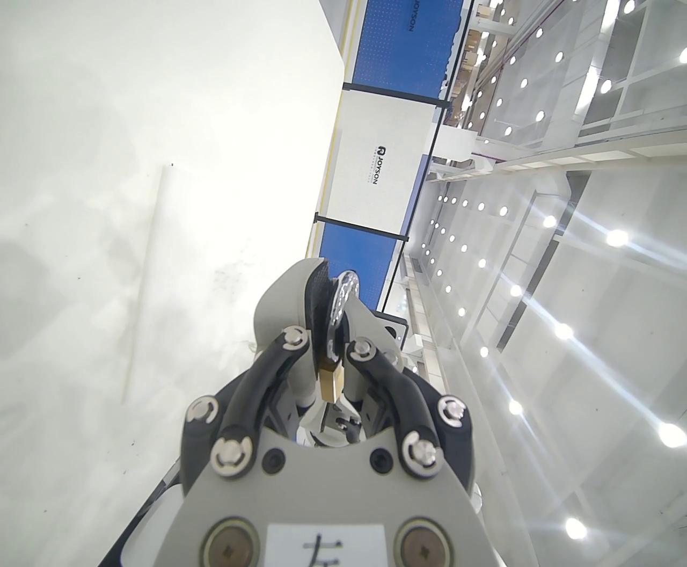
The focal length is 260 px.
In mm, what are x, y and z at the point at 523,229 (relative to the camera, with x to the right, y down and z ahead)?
(4312, -1230, 5716)

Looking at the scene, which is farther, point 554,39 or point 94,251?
point 554,39

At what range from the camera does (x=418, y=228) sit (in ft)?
25.664

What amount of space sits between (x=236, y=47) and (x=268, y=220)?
7.94 inches

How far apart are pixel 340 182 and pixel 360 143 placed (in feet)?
1.553

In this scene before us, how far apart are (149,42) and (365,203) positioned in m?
3.086

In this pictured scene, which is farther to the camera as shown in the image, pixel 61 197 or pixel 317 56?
pixel 317 56

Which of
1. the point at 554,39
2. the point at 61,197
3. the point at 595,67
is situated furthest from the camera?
the point at 554,39

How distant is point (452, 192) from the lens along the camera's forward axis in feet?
24.124

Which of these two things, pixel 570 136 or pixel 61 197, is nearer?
pixel 61 197

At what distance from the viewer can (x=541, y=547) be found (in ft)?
11.939

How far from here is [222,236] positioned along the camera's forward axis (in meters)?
0.274

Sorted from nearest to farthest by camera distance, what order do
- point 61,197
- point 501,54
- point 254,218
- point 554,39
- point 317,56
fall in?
point 61,197
point 254,218
point 317,56
point 554,39
point 501,54

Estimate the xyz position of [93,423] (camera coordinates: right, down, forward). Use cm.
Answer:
(-18.2, 10.5, 18.0)

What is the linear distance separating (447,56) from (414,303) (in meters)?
5.674

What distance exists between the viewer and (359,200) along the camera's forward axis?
121.25 inches

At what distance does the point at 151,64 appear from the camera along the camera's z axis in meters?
0.143

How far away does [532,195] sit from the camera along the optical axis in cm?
563.7

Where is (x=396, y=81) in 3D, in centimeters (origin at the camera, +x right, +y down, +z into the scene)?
(63.2, -206.0, 253.4)

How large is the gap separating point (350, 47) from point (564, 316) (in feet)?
17.287

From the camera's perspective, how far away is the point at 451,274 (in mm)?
7383

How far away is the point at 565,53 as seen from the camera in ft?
15.720

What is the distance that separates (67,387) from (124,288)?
0.236 ft
